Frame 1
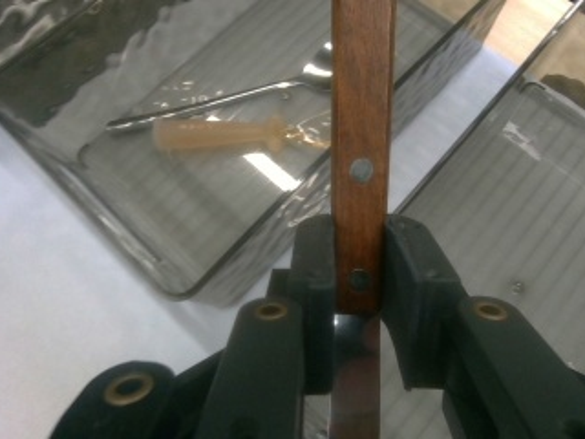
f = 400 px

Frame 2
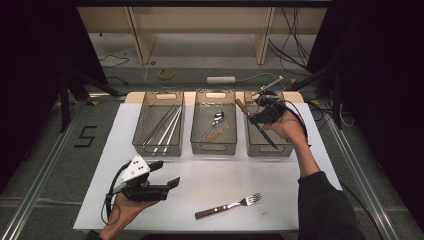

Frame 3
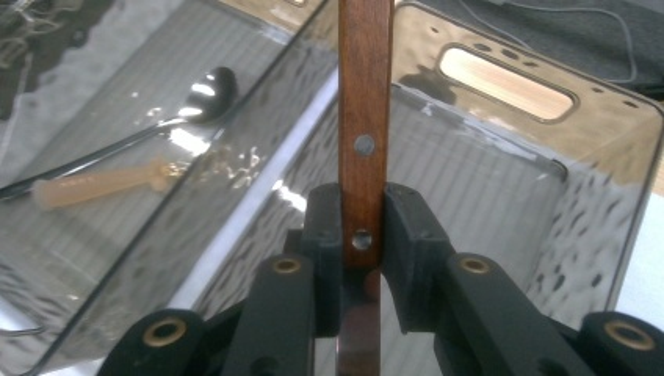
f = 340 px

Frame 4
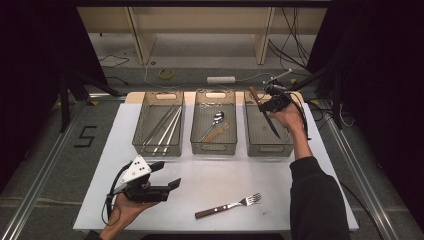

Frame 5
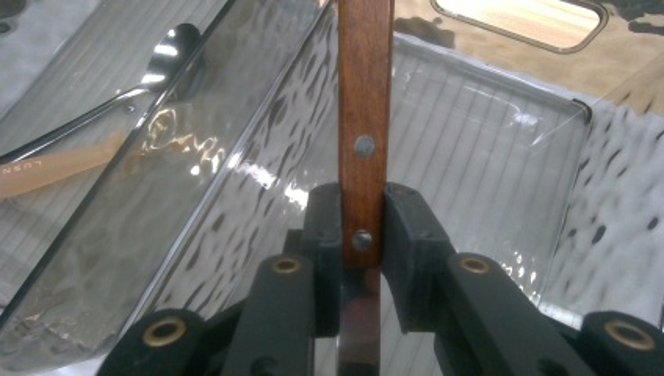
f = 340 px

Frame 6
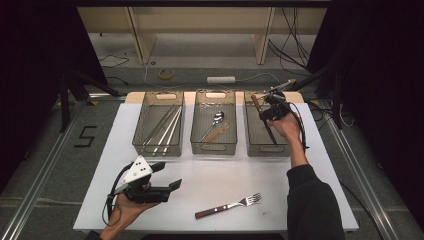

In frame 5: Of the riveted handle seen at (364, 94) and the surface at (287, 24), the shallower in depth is the riveted handle seen at (364, 94).
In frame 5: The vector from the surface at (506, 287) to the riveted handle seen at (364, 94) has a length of 2 inches.
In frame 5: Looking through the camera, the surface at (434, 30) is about 8 inches away.
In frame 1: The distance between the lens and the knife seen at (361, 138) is 3 inches.
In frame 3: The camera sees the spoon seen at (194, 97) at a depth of 10 inches.
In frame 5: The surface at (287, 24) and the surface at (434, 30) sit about 4 inches from each other.
